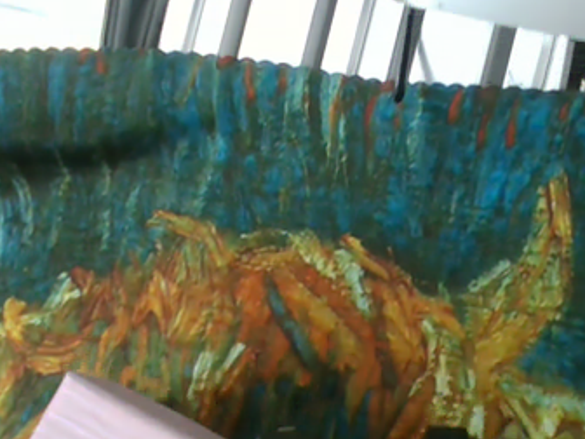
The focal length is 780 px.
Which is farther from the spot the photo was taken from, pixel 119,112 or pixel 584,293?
pixel 119,112

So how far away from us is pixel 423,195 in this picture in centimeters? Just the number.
32.6

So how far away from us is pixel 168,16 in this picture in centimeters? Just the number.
37.1

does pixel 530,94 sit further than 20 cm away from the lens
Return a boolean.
true

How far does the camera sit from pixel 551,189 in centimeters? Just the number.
30.8

